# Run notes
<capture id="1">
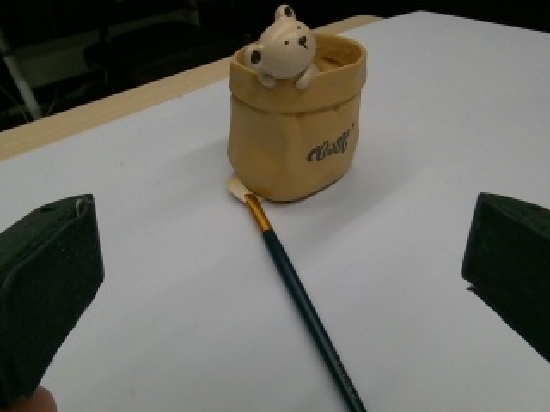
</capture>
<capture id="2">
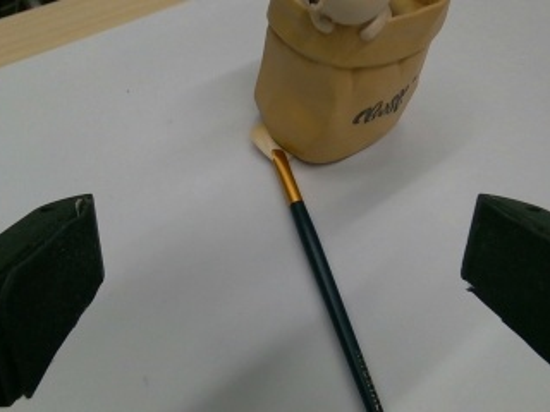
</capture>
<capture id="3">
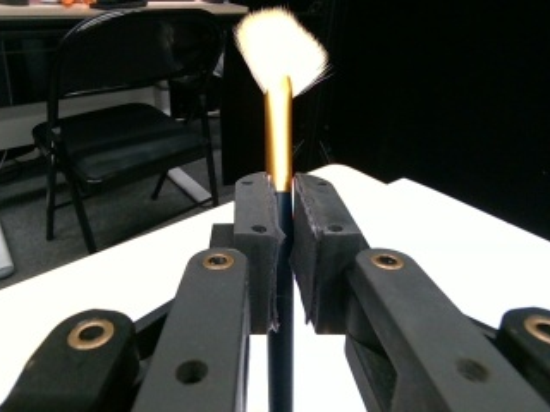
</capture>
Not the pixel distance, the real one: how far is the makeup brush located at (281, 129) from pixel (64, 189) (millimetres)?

1646 mm.

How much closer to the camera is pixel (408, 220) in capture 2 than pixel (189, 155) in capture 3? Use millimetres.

865 mm.

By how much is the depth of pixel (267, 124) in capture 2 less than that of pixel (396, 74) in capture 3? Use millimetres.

865 mm.

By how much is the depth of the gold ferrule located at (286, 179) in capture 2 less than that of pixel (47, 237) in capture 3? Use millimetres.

1069 mm.

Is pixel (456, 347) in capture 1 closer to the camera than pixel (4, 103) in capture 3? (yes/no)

Yes.

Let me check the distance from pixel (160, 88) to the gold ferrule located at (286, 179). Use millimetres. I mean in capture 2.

107 mm.

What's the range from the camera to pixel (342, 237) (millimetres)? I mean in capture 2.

177 mm.

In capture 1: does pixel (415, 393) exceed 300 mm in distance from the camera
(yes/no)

No.

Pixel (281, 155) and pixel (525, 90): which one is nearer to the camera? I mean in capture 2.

Pixel (281, 155).

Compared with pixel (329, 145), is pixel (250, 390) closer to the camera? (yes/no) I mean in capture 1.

Yes.

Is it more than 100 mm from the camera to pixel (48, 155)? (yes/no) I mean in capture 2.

Yes.

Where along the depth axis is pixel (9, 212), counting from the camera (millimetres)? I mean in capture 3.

1389 mm.

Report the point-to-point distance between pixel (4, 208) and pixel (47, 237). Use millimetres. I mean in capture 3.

325 mm.

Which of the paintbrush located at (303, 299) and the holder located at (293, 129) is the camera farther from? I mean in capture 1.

The holder.

